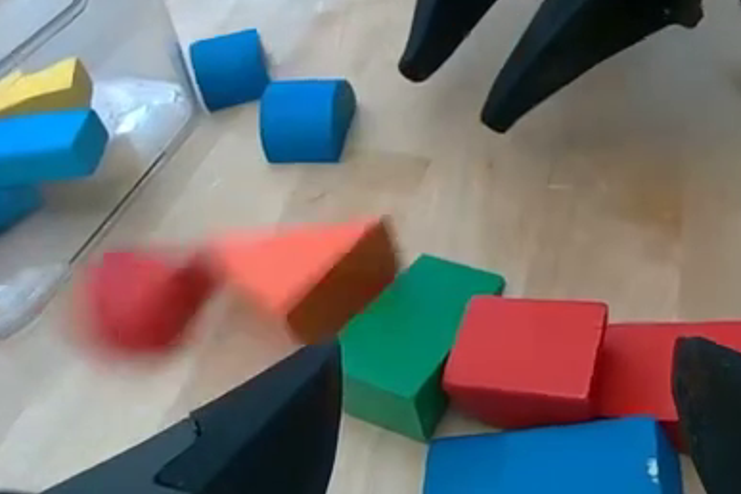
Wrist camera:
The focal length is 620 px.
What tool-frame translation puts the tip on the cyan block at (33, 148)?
I'd say 155 mm left, 21 mm up and 119 mm forward.

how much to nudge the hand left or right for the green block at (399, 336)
About 23 mm left, I think.

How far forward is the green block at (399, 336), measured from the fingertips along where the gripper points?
That'd be 54 mm.

